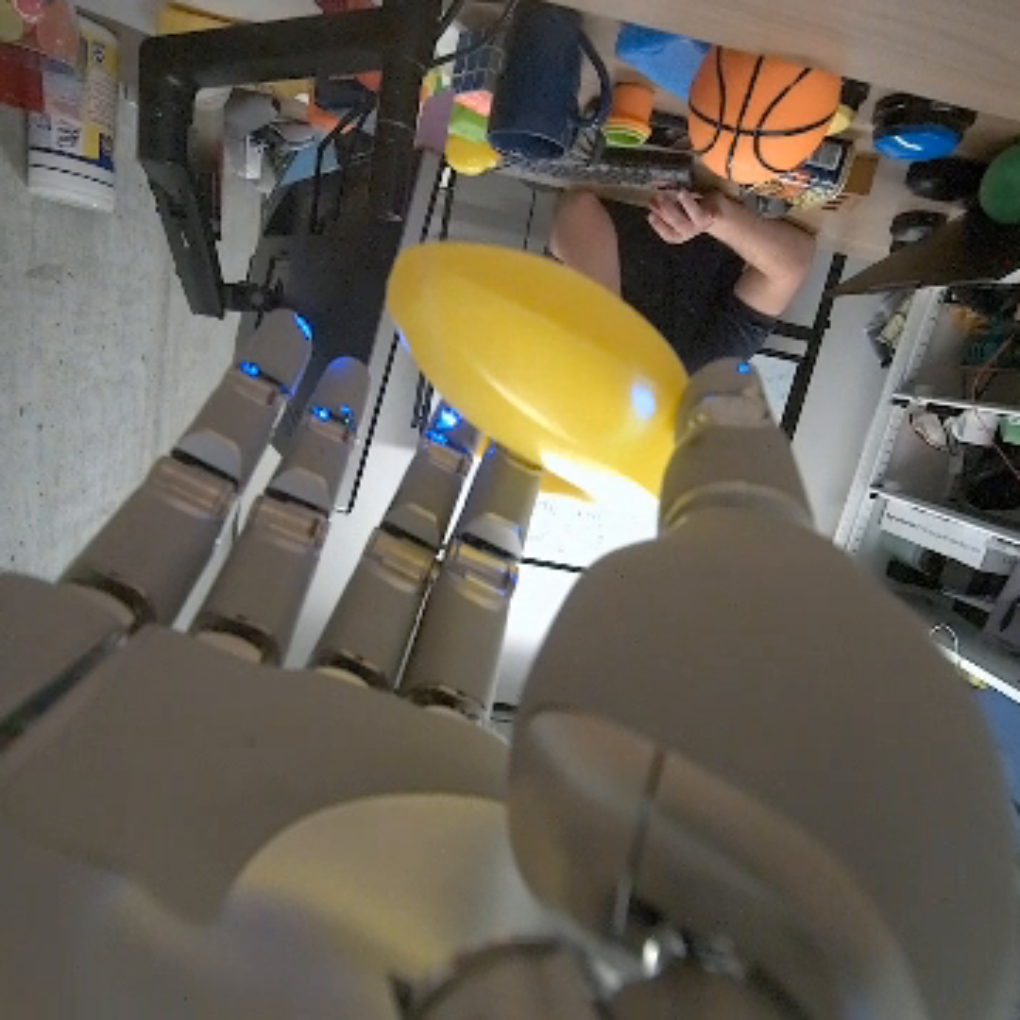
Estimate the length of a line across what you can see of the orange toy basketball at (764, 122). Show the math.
Physical span ~ 10.7 cm
Endpoints: (690, 102), (824, 138)
Span in the image = sqrt((824 - 690)**2 + (138 - 102)**2) = 139 px
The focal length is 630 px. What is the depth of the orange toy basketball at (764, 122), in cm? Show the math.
Distance = focal length * physical span / span in the image = 630 * 10.7 / 139 = 48.5 cm
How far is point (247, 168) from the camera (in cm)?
118.0
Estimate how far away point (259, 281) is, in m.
0.929
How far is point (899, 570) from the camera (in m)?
2.079
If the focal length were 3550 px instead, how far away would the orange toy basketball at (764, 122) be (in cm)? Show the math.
Distance = focal length * physical span / span in the image = 3550 * 10.7 / 139 = 273.3 cm
